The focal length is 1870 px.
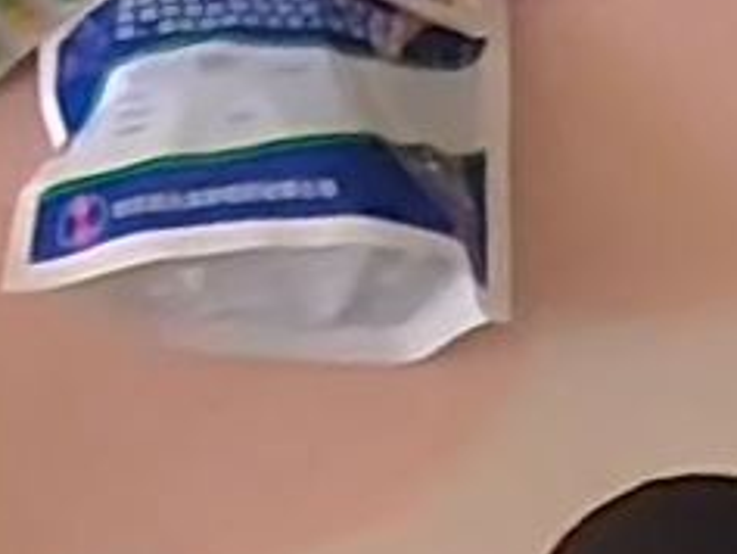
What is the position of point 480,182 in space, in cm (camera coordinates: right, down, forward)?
(4.0, -3.4, 65.8)

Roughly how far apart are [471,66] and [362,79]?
0.058m

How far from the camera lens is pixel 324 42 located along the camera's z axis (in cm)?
64.6

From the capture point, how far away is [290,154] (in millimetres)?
617

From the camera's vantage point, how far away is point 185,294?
24.88 inches

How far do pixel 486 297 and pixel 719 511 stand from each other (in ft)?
0.466

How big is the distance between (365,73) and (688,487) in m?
0.205

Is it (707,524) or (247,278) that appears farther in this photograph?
(247,278)

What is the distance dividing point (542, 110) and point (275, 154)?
146mm

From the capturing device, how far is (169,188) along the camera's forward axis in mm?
608

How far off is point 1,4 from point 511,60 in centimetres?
19.0

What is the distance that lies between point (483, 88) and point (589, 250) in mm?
82

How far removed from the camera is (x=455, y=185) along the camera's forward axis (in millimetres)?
647

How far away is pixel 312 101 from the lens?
629mm

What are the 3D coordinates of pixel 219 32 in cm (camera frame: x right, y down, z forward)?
(-5.2, -8.5, 64.6)

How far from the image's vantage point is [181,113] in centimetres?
62.6

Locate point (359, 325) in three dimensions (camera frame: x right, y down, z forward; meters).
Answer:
(-0.003, 0.016, 0.632)

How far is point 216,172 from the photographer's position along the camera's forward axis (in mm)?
612

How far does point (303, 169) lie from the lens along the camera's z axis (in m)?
0.612
